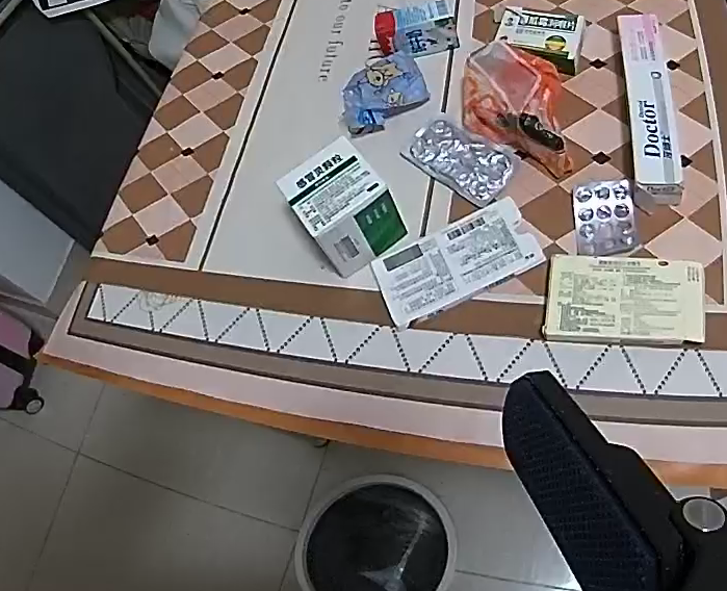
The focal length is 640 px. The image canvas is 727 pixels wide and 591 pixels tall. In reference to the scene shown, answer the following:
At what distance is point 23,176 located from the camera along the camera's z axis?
4.189 feet

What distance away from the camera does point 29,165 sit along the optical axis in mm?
1271

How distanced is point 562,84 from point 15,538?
150.9 cm

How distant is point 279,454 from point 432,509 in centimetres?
42.4

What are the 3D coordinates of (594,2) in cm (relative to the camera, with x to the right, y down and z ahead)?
(28.0, -31.8, 65.0)

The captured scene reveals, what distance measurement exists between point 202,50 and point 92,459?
40.26 inches

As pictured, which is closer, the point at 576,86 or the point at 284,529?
the point at 576,86

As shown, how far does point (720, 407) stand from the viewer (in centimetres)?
46.5

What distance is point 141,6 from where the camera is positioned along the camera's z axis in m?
1.336

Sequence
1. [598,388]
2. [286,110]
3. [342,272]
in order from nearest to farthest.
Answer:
[598,388] → [342,272] → [286,110]

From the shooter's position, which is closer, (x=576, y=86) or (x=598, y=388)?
(x=598, y=388)

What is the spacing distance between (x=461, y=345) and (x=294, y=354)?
0.497 ft

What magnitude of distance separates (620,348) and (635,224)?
4.49 inches

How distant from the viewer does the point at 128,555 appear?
1266 millimetres

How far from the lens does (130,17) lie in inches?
52.43

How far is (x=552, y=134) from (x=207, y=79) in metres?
0.451

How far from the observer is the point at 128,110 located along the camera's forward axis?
1417mm

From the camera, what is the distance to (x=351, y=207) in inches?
21.15

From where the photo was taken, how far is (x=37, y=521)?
1346 millimetres

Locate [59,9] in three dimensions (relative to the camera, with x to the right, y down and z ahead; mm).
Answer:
(-629, -597, 1144)

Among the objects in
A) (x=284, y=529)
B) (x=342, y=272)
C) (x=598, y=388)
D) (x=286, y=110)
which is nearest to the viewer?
(x=598, y=388)

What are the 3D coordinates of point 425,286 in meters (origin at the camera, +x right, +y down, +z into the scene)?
(0.056, -0.007, 0.572)
